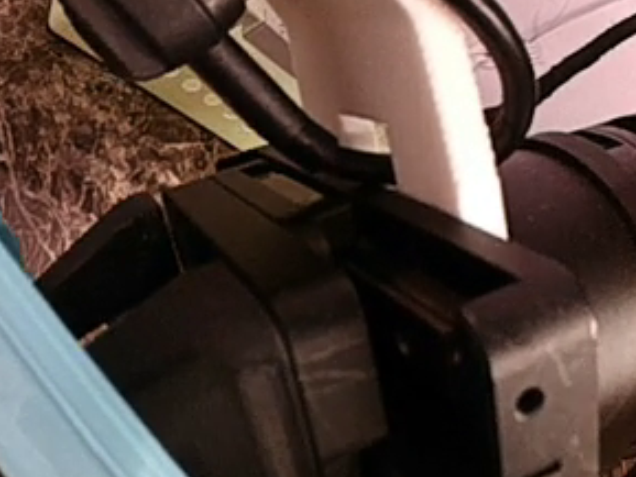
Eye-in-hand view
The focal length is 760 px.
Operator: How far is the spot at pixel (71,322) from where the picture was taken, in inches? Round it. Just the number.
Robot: 5
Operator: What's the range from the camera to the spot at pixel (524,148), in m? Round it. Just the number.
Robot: 0.12
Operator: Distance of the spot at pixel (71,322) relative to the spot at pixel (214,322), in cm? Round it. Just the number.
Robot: 5
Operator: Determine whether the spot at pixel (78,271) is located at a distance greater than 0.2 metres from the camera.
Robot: no
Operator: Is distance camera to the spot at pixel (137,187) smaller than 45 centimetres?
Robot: yes
